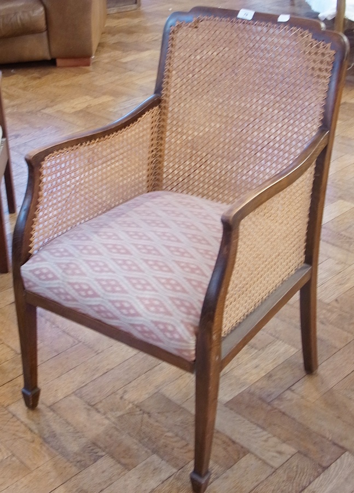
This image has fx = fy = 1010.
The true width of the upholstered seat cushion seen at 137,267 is 0.45 m.
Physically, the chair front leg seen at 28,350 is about 0.28 m in length.
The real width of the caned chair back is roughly 0.52 m.
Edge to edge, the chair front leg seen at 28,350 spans 0.04 m.
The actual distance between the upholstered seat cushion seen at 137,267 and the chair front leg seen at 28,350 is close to 0.42 m.
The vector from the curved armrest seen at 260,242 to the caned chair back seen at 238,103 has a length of 0.46 m.
